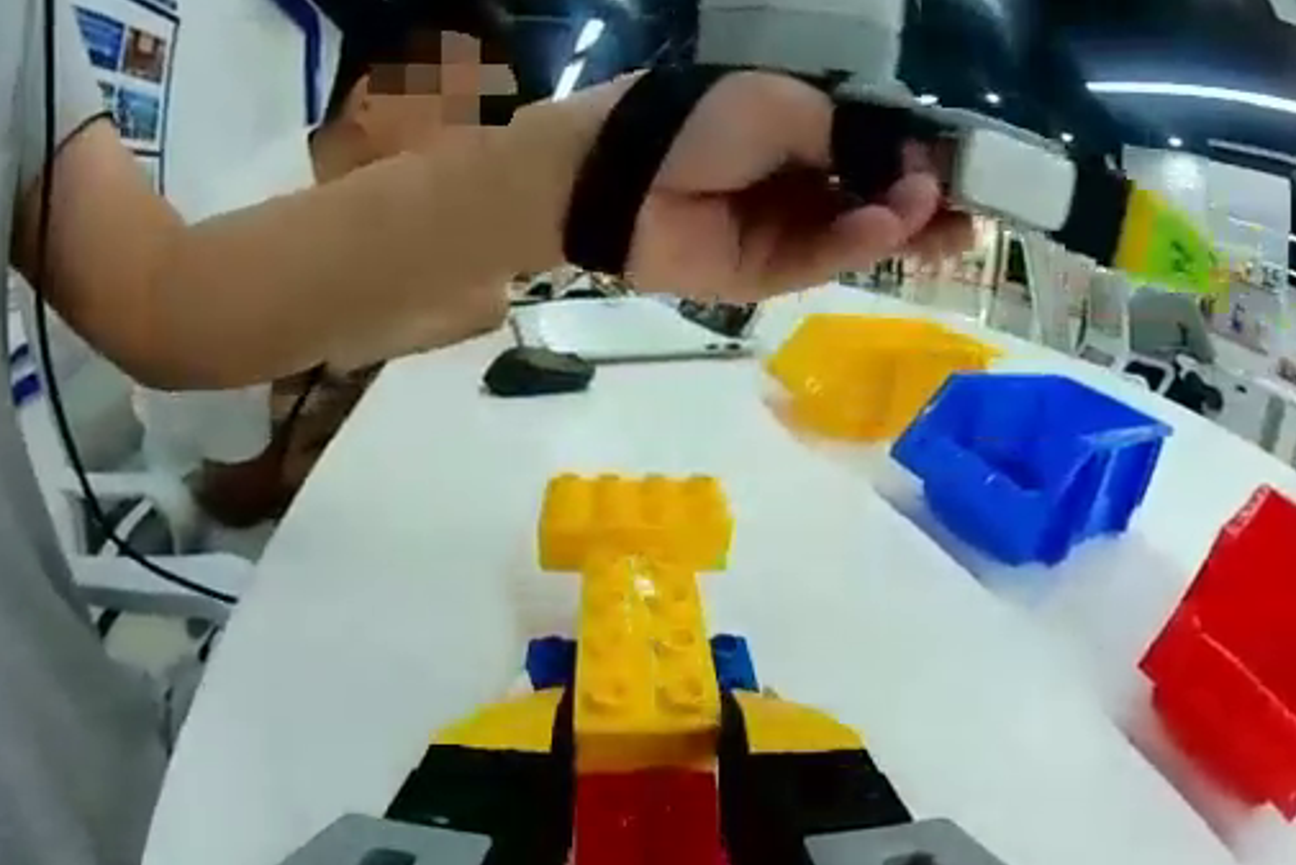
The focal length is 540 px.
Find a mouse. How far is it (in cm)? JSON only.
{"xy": [527, 370], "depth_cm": 45.8}
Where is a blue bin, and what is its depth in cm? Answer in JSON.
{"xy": [1030, 463], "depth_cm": 32.8}
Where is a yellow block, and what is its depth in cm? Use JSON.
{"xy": [648, 691], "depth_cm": 10.5}
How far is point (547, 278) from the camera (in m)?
1.121
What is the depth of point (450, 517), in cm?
27.8
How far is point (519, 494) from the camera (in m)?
0.307
